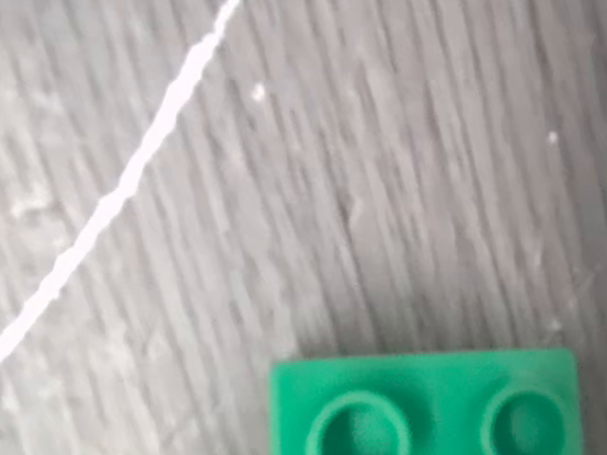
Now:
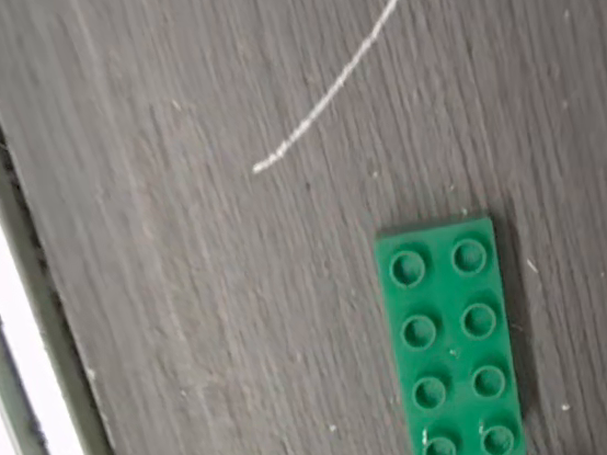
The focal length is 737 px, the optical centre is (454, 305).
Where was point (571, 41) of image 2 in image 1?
[564, 192]
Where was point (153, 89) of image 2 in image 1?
out of view
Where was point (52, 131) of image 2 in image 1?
out of view
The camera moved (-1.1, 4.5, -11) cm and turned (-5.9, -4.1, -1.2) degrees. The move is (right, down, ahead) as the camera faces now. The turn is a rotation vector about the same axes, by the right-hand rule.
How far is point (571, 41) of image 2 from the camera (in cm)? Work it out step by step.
Match in image 1: (564, 192)
Lens distortion: small, but non-square pixels can throw off triangulation
Depth by eye ~ 20.1 cm
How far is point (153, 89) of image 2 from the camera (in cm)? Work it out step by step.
Match in image 1: out of view, so can't triangulate
Depth by eye ~ 20.0 cm
